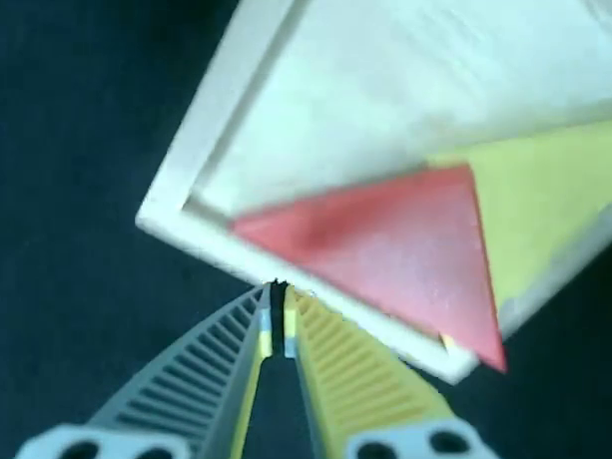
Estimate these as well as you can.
Query: i need the depth for the spot at column 521, row 196
Result: 0.128 meters
Query: Of the spot at column 161, row 73 and the spot at column 74, row 384, which one is farther from the camera?
Result: the spot at column 74, row 384
Query: The spot at column 344, row 248 and the spot at column 582, row 255: distance?
Result: 0.072 meters
Query: From the camera's viewpoint, is the spot at column 344, row 248 closer in than the spot at column 510, row 401?
Result: yes
